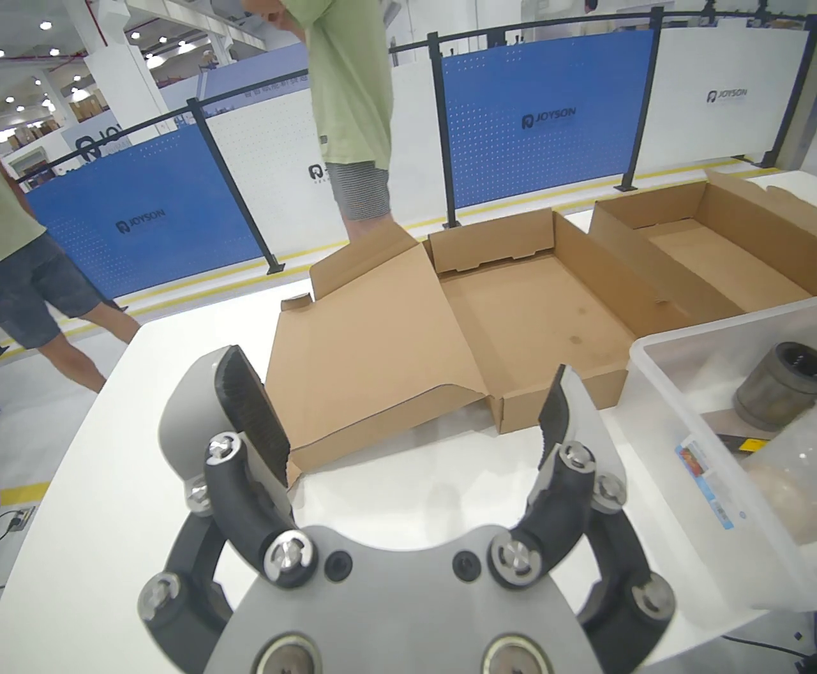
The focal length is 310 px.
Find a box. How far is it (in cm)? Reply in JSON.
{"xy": [406, 333], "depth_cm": 35.7}
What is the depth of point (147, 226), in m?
2.188
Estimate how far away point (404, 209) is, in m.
2.376
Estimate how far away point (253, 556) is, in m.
0.065
